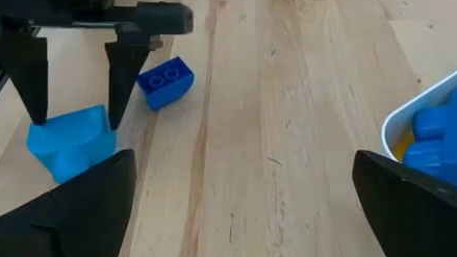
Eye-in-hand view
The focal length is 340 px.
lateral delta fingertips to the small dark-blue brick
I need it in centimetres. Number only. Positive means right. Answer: -5.8
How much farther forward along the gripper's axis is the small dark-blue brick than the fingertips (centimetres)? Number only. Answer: 19.9
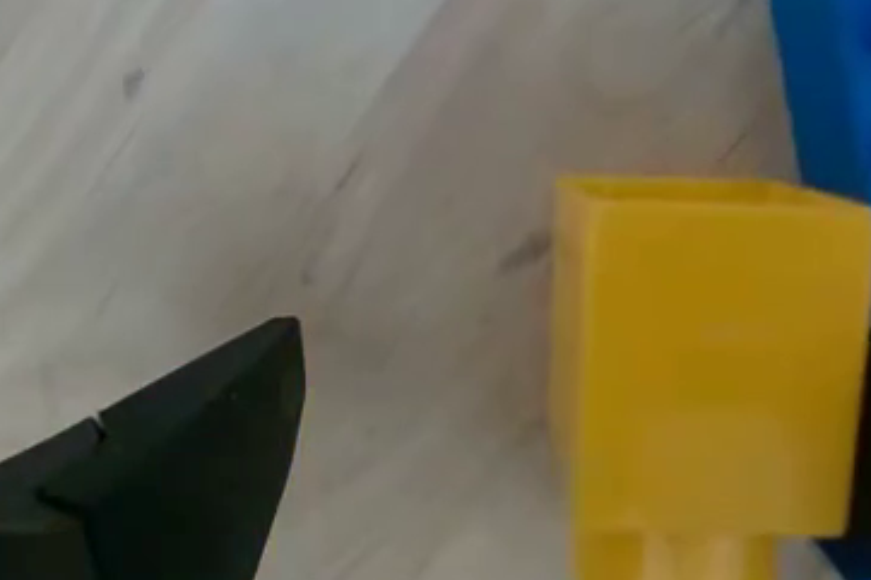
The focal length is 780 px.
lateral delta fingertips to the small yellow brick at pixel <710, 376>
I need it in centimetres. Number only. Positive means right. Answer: 1.5
